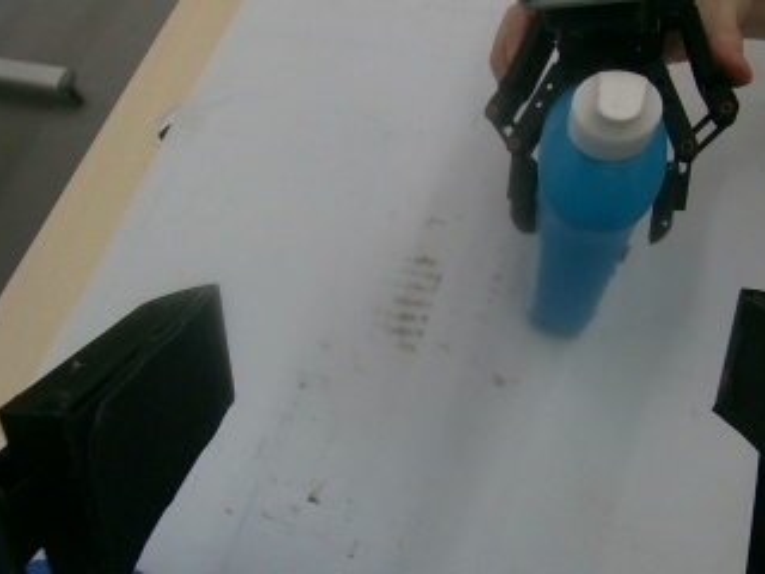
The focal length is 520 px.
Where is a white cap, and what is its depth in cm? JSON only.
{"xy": [615, 113], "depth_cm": 18.1}
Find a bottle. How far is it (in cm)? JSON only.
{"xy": [601, 156], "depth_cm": 19.7}
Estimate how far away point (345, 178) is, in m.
0.423
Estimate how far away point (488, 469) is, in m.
0.331
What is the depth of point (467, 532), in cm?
32.0
